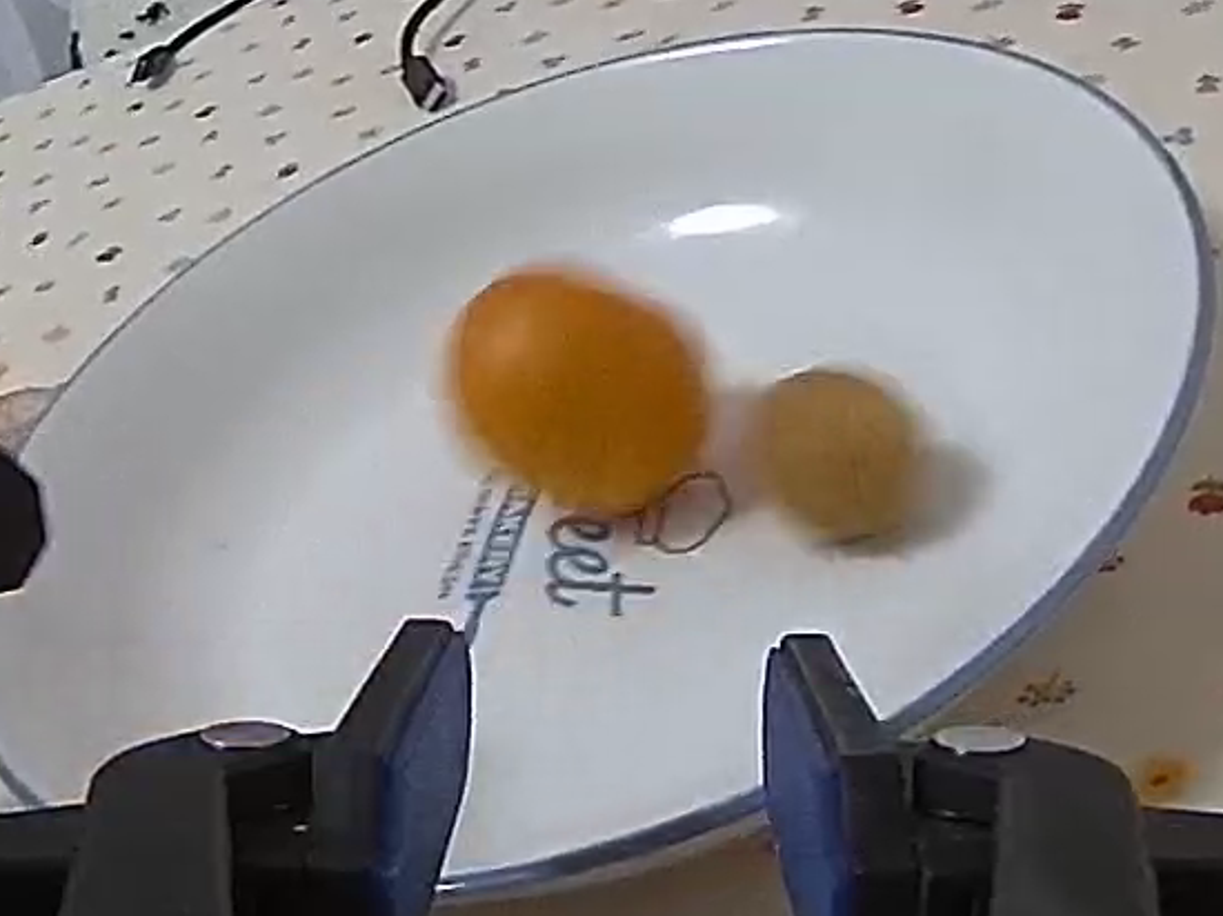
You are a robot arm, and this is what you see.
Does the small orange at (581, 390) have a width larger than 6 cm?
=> no
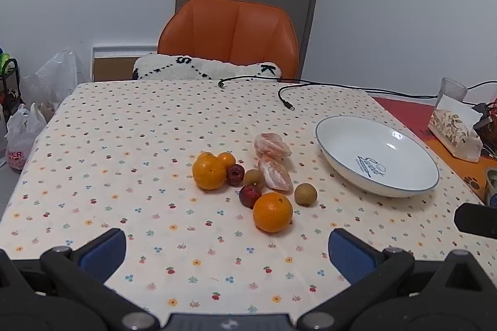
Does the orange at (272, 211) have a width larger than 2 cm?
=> yes
